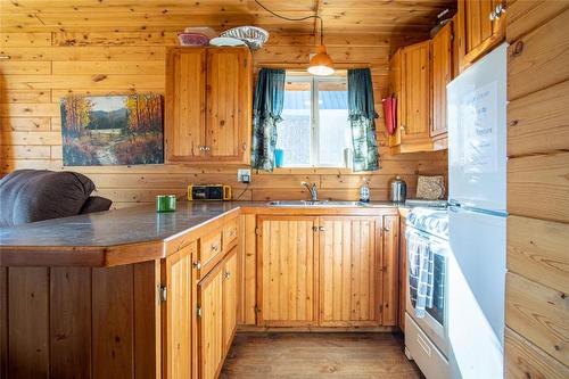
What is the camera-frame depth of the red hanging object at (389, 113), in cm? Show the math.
Opposite edges: (389, 95), (389, 134)
True size across the line of sight ≈ 34.8 cm
Apparent size = 134 − 95 = 39 px
Focal length ≈ 300 px
Distance from the camera = focal length × true size ÷ apparent size = 300 × 34.8 ÷ 39 = 267.7 cm
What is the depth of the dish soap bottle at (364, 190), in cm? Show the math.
Opposite edges: (364, 177), (364, 202)
True size across the line of sight ≈ 23.2 cm
Apparent size = 202 − 177 = 25 px
Distance from the camera = focal length × true size ÷ apparent size = 300 × 23.2 ÷ 25 = 278.4 cm
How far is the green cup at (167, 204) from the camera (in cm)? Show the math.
Opposite edges: (156, 203), (176, 203)
True size across the line of sight ≈ 11.8 cm
Apparent size = 176 − 156 = 20 px
Distance from the camera = focal length × true size ÷ apparent size = 300 × 11.8 ÷ 20 = 177.0 cm
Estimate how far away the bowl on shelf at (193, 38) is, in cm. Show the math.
Opposite edges: (178, 39), (209, 39)
True size across the line of sight ≈ 26.6 cm
Apparent size = 209 − 178 = 31 px
Distance from the camera = focal length × true size ÷ apparent size = 300 × 26.6 ÷ 31 = 257.4 cm
